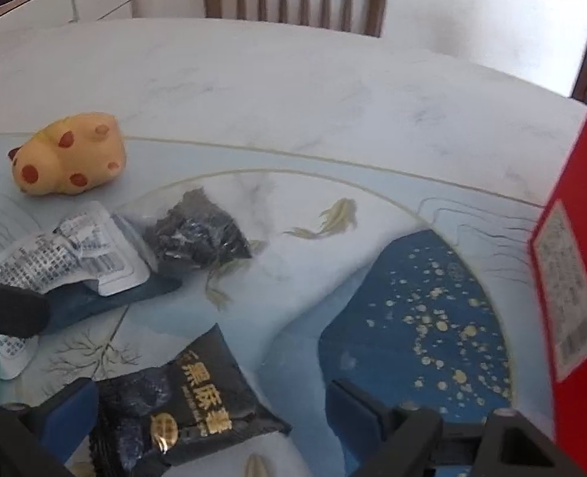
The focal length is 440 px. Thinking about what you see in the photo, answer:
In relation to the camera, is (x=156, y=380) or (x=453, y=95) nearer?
(x=156, y=380)

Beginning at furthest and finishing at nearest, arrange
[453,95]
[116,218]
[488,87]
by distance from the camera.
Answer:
[488,87], [453,95], [116,218]

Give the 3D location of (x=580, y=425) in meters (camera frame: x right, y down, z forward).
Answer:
(0.135, 0.077, 0.155)

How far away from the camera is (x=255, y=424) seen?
0.398ft

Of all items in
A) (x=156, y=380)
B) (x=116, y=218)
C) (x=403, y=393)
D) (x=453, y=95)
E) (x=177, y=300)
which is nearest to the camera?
(x=156, y=380)

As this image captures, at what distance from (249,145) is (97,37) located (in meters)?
0.329

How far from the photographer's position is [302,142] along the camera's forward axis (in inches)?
12.56

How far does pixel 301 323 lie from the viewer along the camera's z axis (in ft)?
0.680

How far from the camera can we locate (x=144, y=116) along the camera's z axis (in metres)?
0.335

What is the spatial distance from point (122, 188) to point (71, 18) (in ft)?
2.608

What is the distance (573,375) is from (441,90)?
326mm

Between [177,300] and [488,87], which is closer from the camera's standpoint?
[177,300]

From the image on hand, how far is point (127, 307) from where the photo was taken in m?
0.203

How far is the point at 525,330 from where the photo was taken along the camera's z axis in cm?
21.8

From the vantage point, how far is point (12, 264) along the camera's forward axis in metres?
0.194

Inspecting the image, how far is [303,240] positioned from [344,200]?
0.047 meters

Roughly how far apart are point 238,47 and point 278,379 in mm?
382

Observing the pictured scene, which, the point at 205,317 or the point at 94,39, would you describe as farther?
the point at 94,39

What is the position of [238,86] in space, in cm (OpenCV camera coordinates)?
(-4.5, -13.7, 37.9)

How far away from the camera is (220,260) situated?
0.225 metres

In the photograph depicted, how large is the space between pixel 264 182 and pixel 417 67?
0.286 m

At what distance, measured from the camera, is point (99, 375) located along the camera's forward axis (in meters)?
0.175

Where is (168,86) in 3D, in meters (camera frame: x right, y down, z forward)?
(-0.109, -0.141, 0.374)
